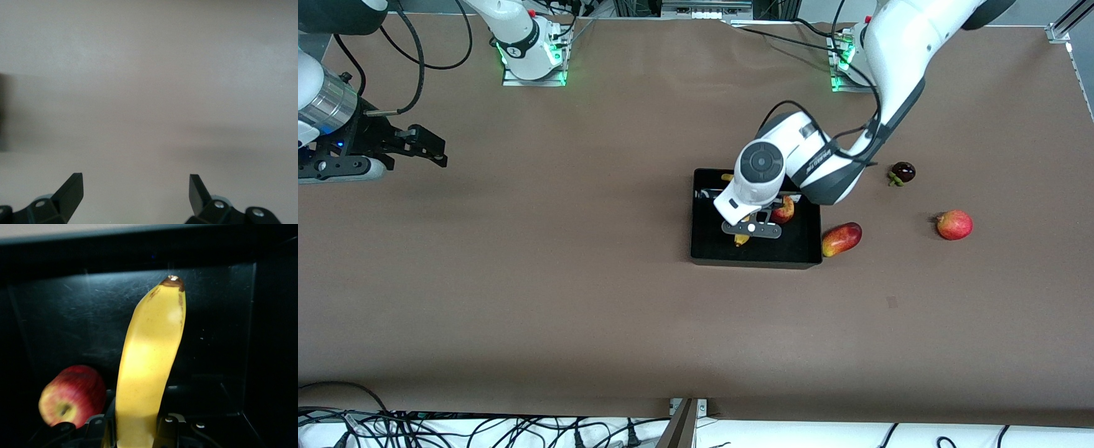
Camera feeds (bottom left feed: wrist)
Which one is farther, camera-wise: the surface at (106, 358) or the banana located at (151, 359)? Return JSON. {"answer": "surface at (106, 358)"}
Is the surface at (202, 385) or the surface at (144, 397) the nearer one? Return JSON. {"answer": "surface at (144, 397)"}
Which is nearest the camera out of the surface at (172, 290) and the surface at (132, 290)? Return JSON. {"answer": "surface at (172, 290)"}
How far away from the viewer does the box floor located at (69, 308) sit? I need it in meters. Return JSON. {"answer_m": 0.231}
